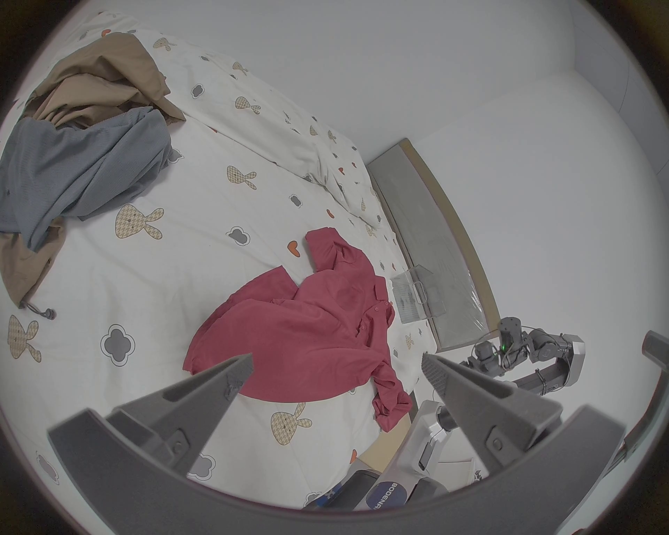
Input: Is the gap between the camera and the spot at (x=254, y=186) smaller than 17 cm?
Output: No.
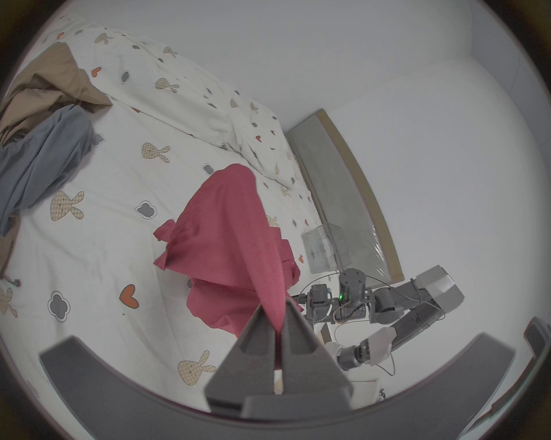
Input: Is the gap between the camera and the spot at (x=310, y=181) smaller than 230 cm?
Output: Yes.
